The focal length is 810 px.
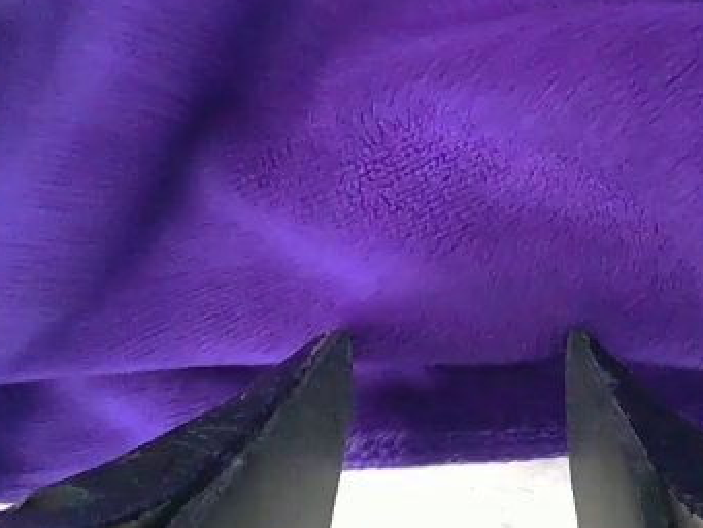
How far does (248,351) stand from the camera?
0.158 m

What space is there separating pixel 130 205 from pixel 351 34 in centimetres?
5.1

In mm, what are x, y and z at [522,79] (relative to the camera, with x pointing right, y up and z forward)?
(25, 27, 118)

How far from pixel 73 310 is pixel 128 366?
0.048 ft

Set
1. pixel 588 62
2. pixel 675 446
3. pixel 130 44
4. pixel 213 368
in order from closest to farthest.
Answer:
pixel 675 446 → pixel 588 62 → pixel 130 44 → pixel 213 368

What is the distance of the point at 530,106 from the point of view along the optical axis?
11.8cm

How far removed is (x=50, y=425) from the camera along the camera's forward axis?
18.2cm

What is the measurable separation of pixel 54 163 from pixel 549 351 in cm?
9.1

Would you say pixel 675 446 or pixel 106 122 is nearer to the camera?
pixel 675 446

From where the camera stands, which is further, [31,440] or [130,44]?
[31,440]

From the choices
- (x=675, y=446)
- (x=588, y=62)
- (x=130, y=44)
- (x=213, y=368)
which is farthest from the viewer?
(x=213, y=368)

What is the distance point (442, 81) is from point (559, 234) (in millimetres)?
30

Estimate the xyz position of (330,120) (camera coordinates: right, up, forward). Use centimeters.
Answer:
(-0.3, 2.4, 13.5)

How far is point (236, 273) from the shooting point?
153 millimetres

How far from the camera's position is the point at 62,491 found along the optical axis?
0.271 feet

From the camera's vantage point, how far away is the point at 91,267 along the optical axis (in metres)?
0.157

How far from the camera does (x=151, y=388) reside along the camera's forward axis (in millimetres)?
173

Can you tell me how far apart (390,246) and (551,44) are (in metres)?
0.043

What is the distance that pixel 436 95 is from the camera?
0.124 metres

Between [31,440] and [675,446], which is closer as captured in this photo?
[675,446]

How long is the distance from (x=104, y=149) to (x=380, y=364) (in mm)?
61

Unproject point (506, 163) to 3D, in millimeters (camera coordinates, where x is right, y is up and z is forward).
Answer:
(24, 15, 123)

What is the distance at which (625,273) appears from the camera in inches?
4.84
